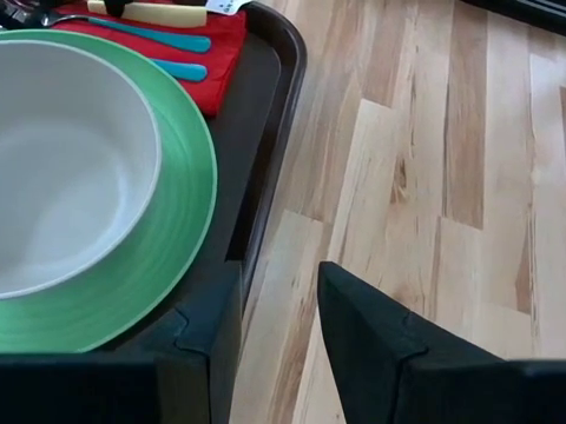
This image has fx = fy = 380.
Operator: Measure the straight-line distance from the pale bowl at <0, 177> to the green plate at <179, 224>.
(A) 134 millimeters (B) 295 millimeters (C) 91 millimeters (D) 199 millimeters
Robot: A
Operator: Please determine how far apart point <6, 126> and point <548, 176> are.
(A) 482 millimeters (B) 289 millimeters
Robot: A
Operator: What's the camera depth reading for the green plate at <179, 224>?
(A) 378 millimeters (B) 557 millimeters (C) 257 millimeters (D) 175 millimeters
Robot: C
